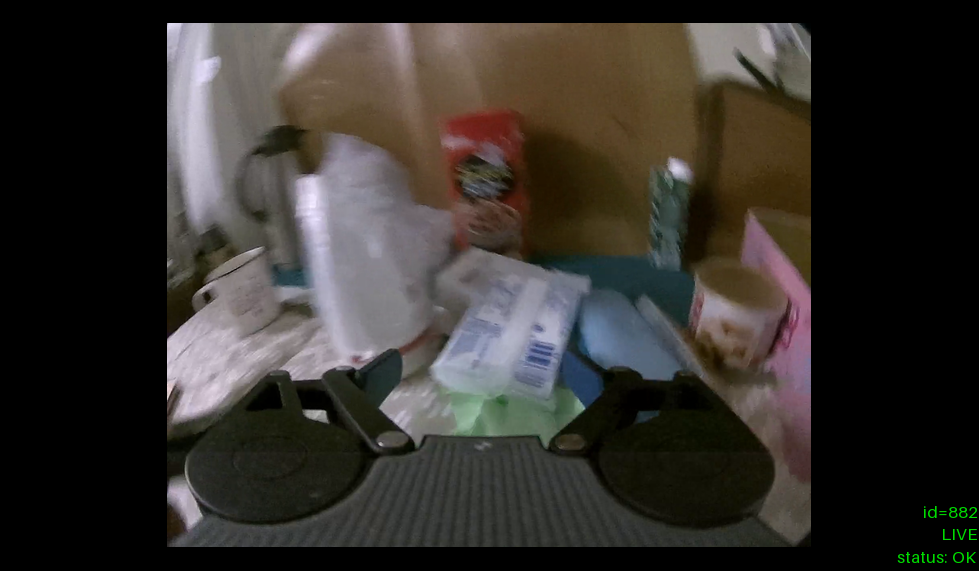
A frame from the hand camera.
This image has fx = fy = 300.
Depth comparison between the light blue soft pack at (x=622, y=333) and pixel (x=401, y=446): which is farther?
light blue soft pack at (x=622, y=333)
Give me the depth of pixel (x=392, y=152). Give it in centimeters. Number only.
45.1
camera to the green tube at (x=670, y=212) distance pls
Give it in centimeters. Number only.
29.7
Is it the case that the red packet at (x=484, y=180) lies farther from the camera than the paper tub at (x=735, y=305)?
Yes
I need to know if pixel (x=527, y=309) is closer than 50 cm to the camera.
Yes
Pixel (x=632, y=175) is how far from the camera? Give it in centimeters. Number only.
34.2
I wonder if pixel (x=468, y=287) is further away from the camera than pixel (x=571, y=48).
No
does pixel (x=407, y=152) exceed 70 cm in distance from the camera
No
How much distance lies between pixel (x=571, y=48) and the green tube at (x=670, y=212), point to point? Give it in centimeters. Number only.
24.4
